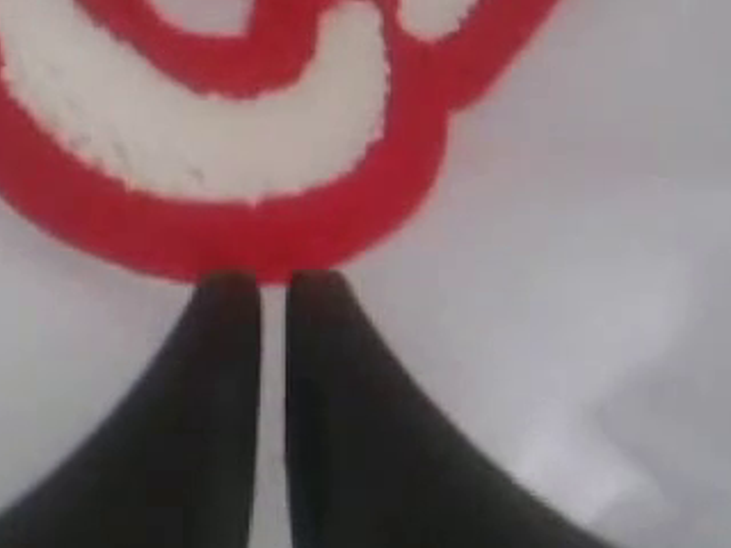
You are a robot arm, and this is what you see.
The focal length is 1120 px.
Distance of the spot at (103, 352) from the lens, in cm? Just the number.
18.2
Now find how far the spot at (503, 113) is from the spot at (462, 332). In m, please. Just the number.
0.041
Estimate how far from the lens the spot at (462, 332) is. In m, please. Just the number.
0.207
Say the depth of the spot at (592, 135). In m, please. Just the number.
0.216
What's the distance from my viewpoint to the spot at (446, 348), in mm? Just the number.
206
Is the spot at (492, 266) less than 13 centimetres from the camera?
No
